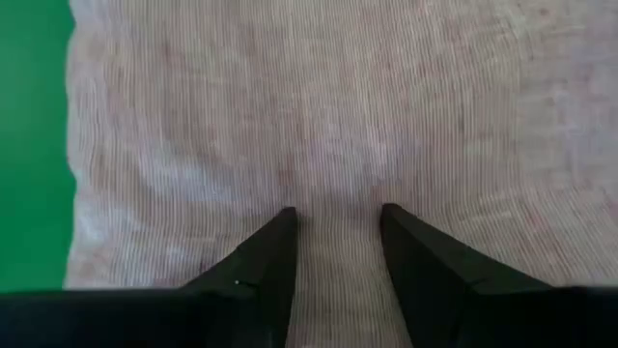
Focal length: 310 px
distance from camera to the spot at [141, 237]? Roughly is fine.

104 mm.

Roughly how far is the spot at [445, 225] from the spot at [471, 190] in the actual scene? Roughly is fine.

16 mm.

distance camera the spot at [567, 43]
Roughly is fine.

112 mm.

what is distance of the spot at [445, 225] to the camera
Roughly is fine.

110 mm.

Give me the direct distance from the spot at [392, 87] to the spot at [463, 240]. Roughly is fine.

59 mm.

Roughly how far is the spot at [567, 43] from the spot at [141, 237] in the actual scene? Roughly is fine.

165 mm.

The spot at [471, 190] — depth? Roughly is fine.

112 mm.

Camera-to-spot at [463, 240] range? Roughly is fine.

108 mm.

